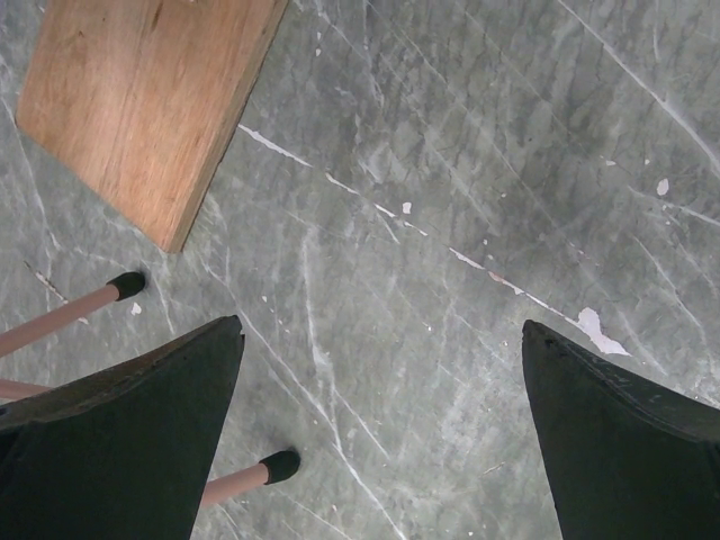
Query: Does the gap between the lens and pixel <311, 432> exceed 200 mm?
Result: Yes.
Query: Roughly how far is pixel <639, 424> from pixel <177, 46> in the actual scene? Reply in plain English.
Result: The actual distance between pixel <639, 424> and pixel <177, 46> is close to 390 mm.
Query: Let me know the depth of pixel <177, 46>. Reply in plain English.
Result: The range from the camera to pixel <177, 46> is 365 mm.
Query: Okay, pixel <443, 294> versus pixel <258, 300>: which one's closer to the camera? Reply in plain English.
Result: Measured from the camera, the closer of pixel <443, 294> and pixel <258, 300> is pixel <443, 294>.
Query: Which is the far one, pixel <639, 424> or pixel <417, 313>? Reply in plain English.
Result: Of the two, pixel <639, 424> and pixel <417, 313>, the farther is pixel <417, 313>.
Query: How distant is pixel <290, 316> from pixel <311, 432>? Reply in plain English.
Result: The segment joining pixel <311, 432> and pixel <290, 316> has a length of 84 mm.
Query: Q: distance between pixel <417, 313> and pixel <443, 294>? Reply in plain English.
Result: The straight-line distance between pixel <417, 313> and pixel <443, 294> is 21 mm.
